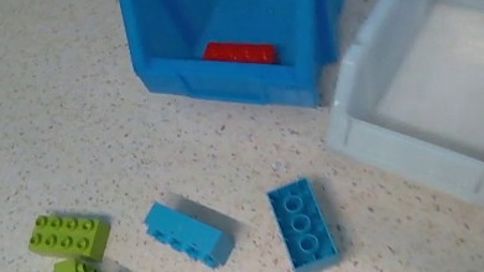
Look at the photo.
In this photo, the way the lime green brick at (x=58, y=236) must go, left or right, to reach the white bin at (x=448, y=88) is right.
Toward the white bin at (x=448, y=88), the lime green brick at (x=58, y=236) must move in the image in this vertical direction: up.
